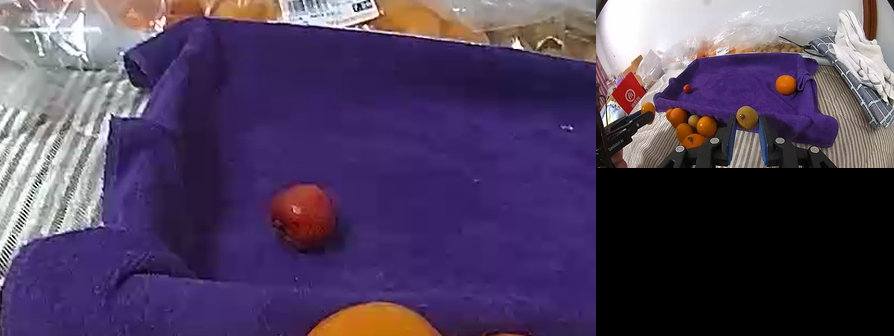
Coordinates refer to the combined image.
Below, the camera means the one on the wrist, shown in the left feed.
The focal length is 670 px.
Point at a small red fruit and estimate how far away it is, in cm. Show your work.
Location: (303, 215)
Opposite edges: (270, 217), (338, 217)
Apparent size = 338 - 270 = 68 px
True size ≈ 2.4 cm
Distance from the camera = focal length × true size / apparent size = 670 × 2.4 / 68 = 23.6 cm
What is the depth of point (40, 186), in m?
0.253
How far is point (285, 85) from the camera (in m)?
0.326
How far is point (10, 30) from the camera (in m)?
0.312
